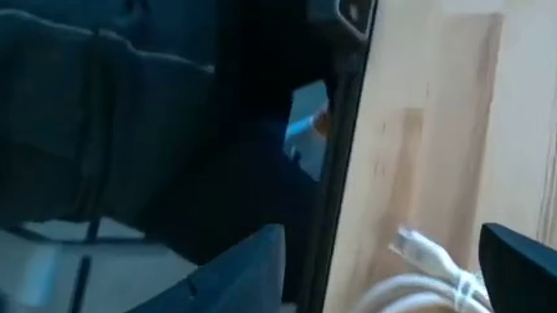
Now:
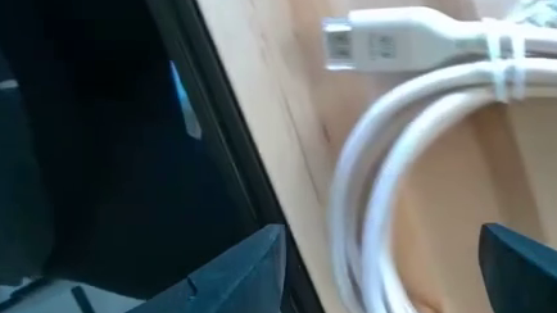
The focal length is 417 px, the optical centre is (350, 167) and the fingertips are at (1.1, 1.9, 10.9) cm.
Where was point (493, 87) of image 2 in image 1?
[453, 302]
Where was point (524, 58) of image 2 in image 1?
[470, 297]
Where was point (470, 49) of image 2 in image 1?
[451, 278]
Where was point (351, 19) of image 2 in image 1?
[411, 234]
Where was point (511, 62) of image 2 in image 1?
[464, 295]
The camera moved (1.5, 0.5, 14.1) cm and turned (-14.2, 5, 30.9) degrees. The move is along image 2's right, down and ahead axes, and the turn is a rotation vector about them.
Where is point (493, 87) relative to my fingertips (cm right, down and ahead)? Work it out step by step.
Same point in image 1: (453, 302)
Lens distortion: small
With the camera's turn undone = (453, 302) rotated by (14.2, -5, -30.9) degrees = (439, 139)
Disparity in x = 439 - 493 = -54 px
Pixels from centre = 439 - 350 = 89 px
Depth = (focal length * move right - pixels from centre * move ahead) / disparity = (417 * 1.5 - 89 * 14.1) / (-54) = (625.5 - 1254.9) / (-54) = -629.4 / (-54) = 11.7 cm
Right of the camera = (x - centre x) * depth / focal length = (493 - 350) * 11.7 / 417 = 4.0 cm
Down from the camera = (y - centre y) * depth / focal length = (87 - 167) * 11.7 / 417 = -2.2 cm
Offset = (right, down, depth) - fingertips = (4.0, -2.2, 11.7) - (1.1, 1.9, 10.9) = (2.9, -4.1, 0.8) cm
Between the fingers? no
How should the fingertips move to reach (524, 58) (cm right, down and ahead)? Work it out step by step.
Same point in image 1: (470, 297)
Lens distortion: small
With the camera's turn undone = (470, 297) rotated by (14.2, -5, -30.9) degrees = (451, 127)
Disparity in x = 451 - 524 = -73 px
Pixels from centre = 451 - 350 = 101 px
Depth = (focal length * move right - pixels from centre * move ahead) / disparity = (417 * 1.5 - 101 * 14.1) / (-73) = (625.5 - 1424.1) / (-73) = -798.6 / (-73) = 10.9 cm
Right of the camera = (x - centre x) * depth / focal length = (524 - 350) * 10.9 / 417 = 4.5 cm
Down from the camera = (y - centre y) * depth / focal length = (58 - 167) * 10.9 / 417 = -2.8 cm
Offset = (right, down, depth) - fingertips = (4.5, -2.8, 10.9) - (1.1, 1.9, 10.9) = (3.4, -4.7, 0.0) cm
Between the fingers? no
